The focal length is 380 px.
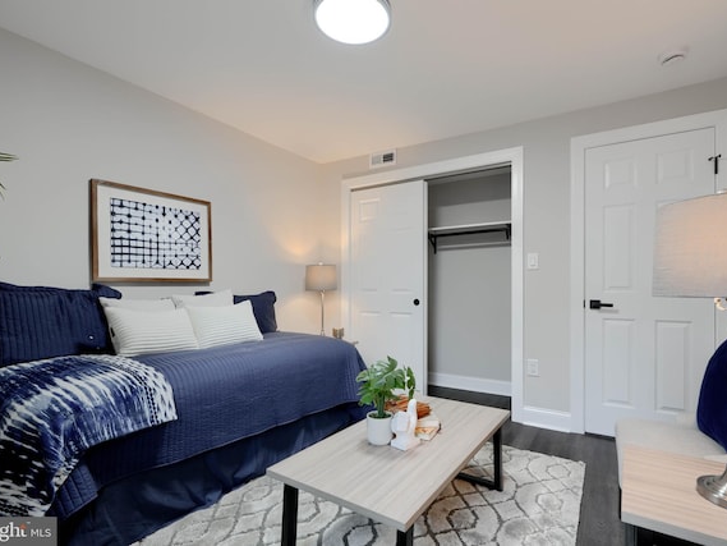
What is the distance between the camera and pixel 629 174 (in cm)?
261

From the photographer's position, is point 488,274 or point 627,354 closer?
point 627,354

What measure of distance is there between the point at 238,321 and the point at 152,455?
40.8 inches

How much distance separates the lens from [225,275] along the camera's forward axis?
126 inches

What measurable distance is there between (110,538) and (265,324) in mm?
1672

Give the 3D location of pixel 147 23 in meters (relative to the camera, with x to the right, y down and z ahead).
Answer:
(-1.10, -1.28, 1.99)

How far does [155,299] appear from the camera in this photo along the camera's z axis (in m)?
2.72

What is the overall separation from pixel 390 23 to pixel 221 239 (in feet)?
6.80

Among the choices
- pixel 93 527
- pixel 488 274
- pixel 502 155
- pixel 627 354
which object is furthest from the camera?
pixel 488 274

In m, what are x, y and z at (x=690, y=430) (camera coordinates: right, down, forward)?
(1.44, 0.69, 1.62)

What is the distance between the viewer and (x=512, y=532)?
1.60 metres

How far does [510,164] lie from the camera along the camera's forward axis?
3.13 meters

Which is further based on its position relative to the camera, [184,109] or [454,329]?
[454,329]

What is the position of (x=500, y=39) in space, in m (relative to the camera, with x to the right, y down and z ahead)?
(0.74, -1.26, 2.03)

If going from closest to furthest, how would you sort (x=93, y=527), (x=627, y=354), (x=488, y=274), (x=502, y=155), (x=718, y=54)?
1. (x=93, y=527)
2. (x=718, y=54)
3. (x=627, y=354)
4. (x=502, y=155)
5. (x=488, y=274)

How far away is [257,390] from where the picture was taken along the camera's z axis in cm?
209

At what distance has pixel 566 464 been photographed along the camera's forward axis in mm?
2218

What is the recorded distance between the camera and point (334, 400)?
2.57 m

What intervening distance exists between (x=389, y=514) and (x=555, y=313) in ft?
7.52

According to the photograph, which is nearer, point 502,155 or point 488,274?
point 502,155

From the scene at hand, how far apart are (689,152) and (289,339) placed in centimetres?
294

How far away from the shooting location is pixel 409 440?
4.97ft

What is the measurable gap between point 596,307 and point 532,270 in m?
0.52
